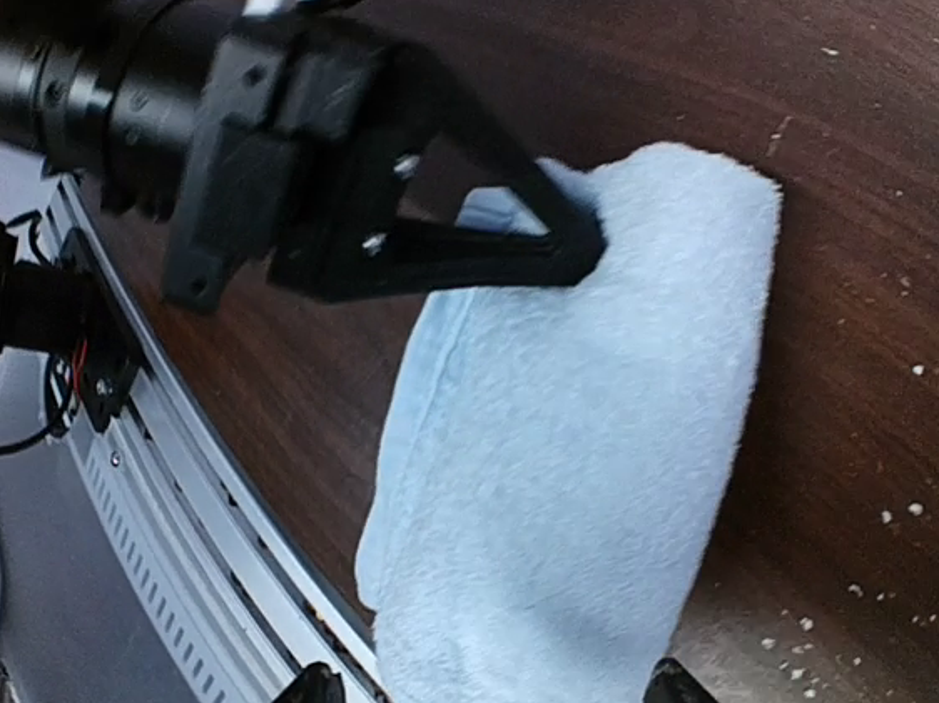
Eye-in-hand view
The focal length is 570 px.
Does aligning the hand with the towel seen at (592, 476) involve moving right? Yes.
